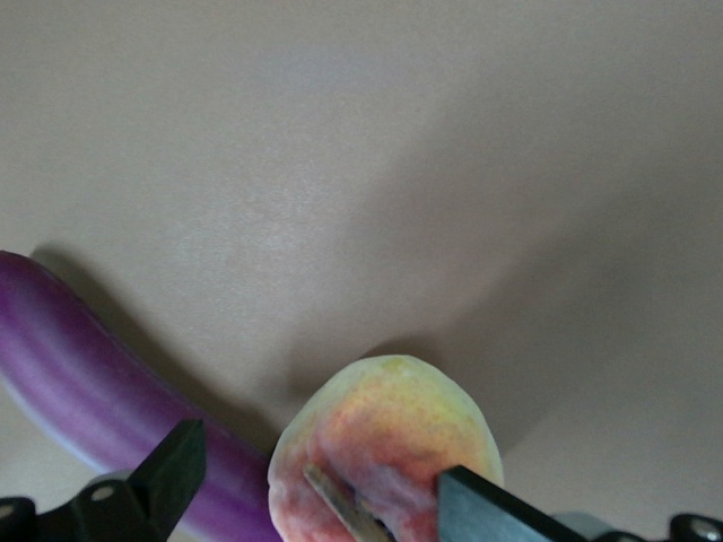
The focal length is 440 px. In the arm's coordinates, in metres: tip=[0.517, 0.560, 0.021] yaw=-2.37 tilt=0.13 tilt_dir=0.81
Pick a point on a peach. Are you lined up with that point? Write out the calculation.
Peach: pixel (384, 445)
Going straight down, the gripper lands at: (335, 431)
Error right in the picture ≈ 0.020 m
Error up in the picture ≈ 0.007 m, ignoring height (the point only appears below the landing spot because of the viewpoint)
Picture right, in the arm's axes = (cos(yaw), sin(yaw)) = (cos(-2.37), sin(-2.37)) = (-0.717, -0.697)
Picture up, in the arm's axes = (-sin(yaw), cos(yaw)) = (0.697, -0.717)
Move = error right · picture right + error up · picture up = 0.020 · (-0.717, -0.697) + 0.007 · (0.697, -0.717) = (-0.009, -0.019) m
New position = tip + move = (0.517, 0.560) + (-0.009, -0.019) = (0.508, 0.541) m
Distance to move = √((-0.009)² + (-0.019)²) = 0.021 m
Lined up (within 0.02 m)? 0.021 ≥ 0.02, so no
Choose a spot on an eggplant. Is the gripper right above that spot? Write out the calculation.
Eggplant: pixel (101, 396)
Going straight down, the gripper lands at: (335, 431)
Error right in the picture ≈ -0.091 m
Error up in the picture ≈ 0.013 m
Picture right, in the arm's axes = (cos(yaw), sin(yaw)) = (cos(-2.37), sin(-2.37)) = (-0.717, -0.697)
Picture up, in the arm's axes = (-sin(yaw), cos(yaw)) = (0.697, -0.717)
Move = error right · picture right + error up · picture up = -0.091 · (-0.717, -0.697) + 0.013 · (0.697, -0.717) = (0.074, 0.054) m
New position = tip + move = (0.517, 0.560) + (0.074, 0.054) = (0.591, 0.614) m
Distance to move = √(0.074² + 0.054²) = 0.092 m
Lined up (within 0.02 m)? 0.092 ≥ 0.02, so no
